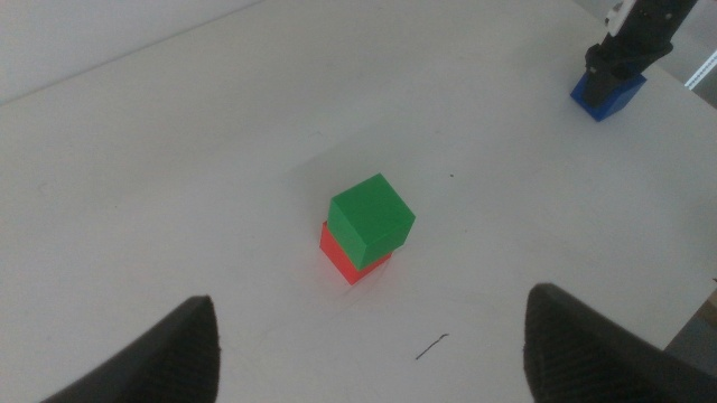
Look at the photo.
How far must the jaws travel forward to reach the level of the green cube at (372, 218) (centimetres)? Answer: 28 cm.
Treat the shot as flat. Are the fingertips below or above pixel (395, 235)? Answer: Below.
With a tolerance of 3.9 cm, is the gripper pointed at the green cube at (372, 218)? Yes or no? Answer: No.
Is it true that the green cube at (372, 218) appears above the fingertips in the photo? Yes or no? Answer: Yes.
